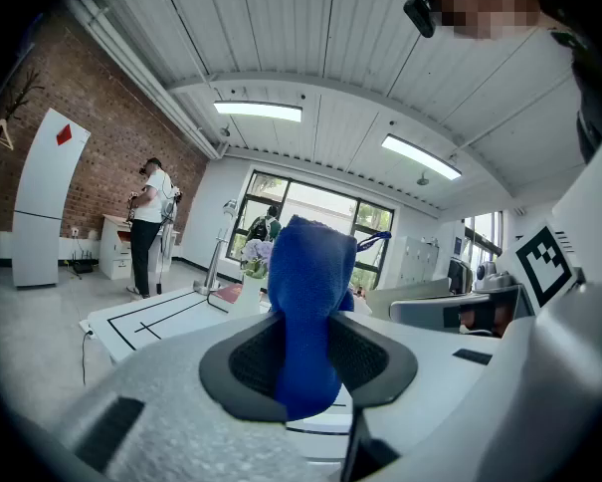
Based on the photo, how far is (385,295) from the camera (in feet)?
7.310

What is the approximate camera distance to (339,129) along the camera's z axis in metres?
1.964

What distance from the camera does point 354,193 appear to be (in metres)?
3.262

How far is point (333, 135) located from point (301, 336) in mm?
2767

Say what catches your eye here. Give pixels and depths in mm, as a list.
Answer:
- cloth (306, 313): 92 mm

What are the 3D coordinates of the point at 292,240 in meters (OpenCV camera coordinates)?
(-0.006, 0.000, 0.103)

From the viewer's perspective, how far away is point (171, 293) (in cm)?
47.1

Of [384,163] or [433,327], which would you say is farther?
[384,163]

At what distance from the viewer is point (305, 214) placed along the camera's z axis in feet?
11.223

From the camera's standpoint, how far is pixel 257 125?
89.70 inches

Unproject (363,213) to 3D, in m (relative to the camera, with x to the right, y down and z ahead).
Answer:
(1.502, -0.658, 3.401)

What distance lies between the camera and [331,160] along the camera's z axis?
2.835 meters

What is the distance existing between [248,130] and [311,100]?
1520mm

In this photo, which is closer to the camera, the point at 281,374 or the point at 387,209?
the point at 281,374

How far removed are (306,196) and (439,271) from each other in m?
3.588

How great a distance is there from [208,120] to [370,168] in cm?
340.7

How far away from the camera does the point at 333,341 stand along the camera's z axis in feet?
0.274

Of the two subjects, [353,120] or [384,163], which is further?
[384,163]
